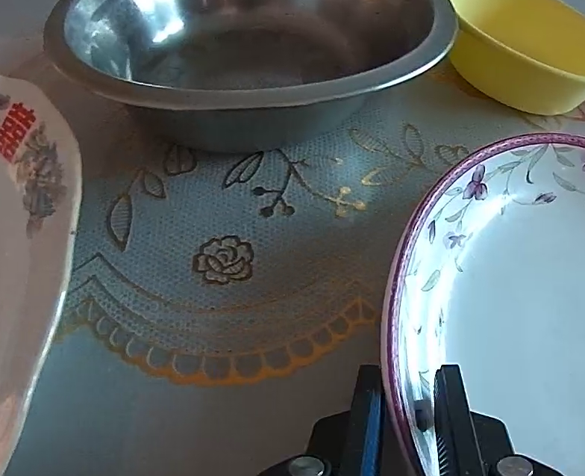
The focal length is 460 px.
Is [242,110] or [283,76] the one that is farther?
[283,76]

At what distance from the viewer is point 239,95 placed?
0.13 metres

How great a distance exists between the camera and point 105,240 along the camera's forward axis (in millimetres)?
159

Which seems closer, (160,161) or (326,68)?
(160,161)

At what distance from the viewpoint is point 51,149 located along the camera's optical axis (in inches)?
5.34

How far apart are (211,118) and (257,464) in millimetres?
104

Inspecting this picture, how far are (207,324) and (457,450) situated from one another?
88 mm

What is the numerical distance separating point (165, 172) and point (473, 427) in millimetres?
145

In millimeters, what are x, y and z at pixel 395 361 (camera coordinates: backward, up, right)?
(-108, -30, 25)

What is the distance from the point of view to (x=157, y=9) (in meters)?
0.20

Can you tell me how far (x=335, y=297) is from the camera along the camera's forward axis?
14.9cm

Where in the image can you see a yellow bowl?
[529, 50]

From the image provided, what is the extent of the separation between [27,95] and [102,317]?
0.09 meters

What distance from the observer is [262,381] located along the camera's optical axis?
13.2cm

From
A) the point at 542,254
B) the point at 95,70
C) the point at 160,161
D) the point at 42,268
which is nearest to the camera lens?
the point at 42,268

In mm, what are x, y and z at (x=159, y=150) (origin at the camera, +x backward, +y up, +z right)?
(-185, 36, -57)

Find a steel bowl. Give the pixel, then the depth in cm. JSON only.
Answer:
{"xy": [254, 34], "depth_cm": 22.5}

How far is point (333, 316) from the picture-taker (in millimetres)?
145

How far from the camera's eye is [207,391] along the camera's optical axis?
0.13 meters
